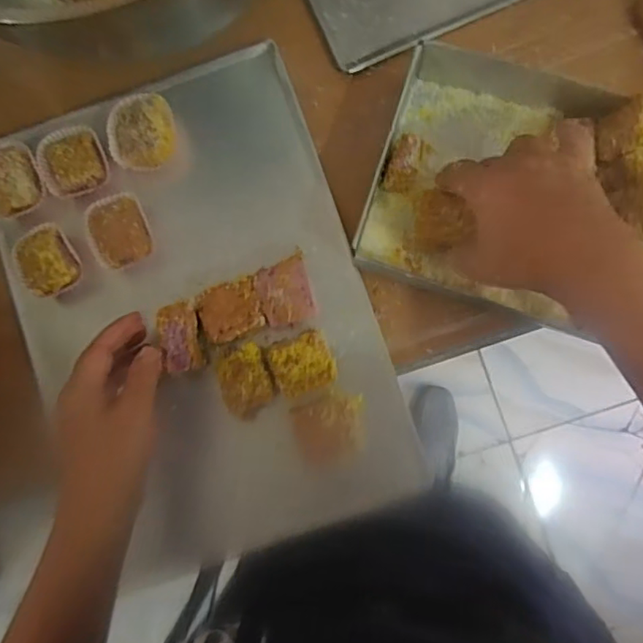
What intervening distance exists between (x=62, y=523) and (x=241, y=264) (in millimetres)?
212

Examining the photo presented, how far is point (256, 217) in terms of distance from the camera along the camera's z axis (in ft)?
1.482

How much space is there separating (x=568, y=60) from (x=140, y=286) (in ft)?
1.224

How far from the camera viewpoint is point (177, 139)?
0.460m

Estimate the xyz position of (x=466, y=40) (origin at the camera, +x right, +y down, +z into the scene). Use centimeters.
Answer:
(11.1, -21.5, 44.9)

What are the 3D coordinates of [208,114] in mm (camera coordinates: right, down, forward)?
(-89, -162, 459)

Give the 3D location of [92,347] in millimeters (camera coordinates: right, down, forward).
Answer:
(-147, 17, 375)

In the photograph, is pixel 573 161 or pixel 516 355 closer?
pixel 573 161

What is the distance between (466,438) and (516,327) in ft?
2.909

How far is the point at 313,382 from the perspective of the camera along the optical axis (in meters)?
0.408

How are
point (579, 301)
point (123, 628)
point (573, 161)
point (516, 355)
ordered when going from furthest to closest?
1. point (516, 355)
2. point (123, 628)
3. point (573, 161)
4. point (579, 301)

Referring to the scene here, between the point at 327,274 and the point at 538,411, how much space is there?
0.925 m

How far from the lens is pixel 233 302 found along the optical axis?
0.418 meters

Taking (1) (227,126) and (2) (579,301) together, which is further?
(1) (227,126)

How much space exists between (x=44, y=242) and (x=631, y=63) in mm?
457

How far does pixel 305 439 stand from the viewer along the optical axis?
1.331 ft

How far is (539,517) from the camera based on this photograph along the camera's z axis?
1.202 m

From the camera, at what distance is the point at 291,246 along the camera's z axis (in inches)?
17.40

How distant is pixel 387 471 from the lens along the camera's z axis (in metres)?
0.424

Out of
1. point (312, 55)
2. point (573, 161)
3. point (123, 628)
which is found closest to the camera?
point (573, 161)

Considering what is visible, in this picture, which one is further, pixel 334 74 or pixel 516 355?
pixel 516 355

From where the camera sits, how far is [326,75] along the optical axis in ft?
1.480

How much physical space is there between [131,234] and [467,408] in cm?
97.2
